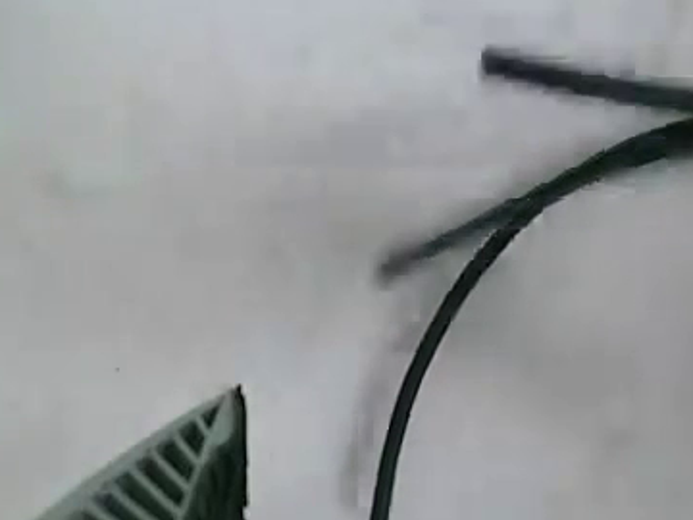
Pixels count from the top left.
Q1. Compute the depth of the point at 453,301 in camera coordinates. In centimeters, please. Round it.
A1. 16cm

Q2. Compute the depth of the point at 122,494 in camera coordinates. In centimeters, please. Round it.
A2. 10cm

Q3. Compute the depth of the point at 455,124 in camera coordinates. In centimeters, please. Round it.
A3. 16cm

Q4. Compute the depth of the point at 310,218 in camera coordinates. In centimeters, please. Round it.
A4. 16cm

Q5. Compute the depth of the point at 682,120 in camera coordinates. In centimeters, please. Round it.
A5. 16cm

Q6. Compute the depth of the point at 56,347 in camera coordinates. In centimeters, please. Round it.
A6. 16cm

